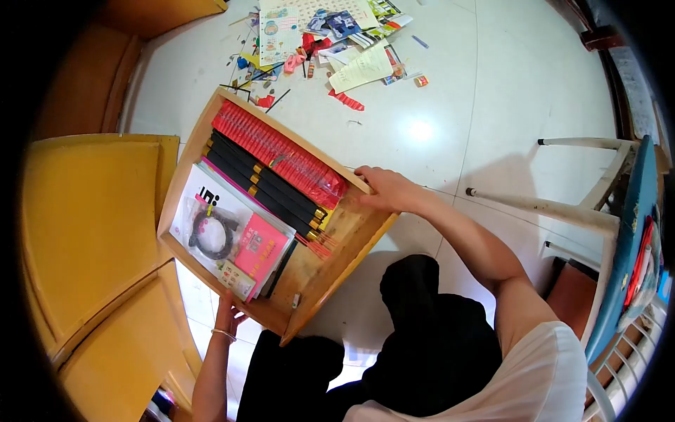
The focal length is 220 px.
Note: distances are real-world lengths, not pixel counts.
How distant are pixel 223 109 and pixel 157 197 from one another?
29.8cm

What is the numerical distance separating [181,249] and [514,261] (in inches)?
27.91

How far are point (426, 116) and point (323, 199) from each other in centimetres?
29.3

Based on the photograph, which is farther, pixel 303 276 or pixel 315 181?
pixel 303 276

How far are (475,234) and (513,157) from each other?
1.235 feet

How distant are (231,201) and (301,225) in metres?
0.17

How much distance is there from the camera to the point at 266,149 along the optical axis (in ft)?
1.25

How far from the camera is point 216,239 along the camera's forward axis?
431mm

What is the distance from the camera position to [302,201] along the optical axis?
1.419ft

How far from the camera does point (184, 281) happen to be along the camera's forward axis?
1.751 feet

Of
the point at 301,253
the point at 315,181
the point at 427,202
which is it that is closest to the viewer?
the point at 427,202

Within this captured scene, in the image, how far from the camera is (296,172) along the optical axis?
392 mm

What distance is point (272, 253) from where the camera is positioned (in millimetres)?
448

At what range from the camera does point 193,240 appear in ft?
1.39

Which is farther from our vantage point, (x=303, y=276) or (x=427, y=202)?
(x=303, y=276)

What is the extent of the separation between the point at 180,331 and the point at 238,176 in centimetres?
58.7

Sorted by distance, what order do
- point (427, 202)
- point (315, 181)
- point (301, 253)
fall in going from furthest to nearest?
point (301, 253) > point (315, 181) > point (427, 202)

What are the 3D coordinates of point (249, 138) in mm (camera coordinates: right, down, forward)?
(-198, -166, 374)

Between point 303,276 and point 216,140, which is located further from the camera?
point 303,276

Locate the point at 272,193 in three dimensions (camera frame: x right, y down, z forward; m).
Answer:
(-0.160, -0.060, 0.428)

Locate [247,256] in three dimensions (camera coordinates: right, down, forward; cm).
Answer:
(-23.0, 7.8, 44.5)

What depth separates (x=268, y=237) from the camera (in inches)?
17.18

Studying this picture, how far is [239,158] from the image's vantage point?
0.41 m
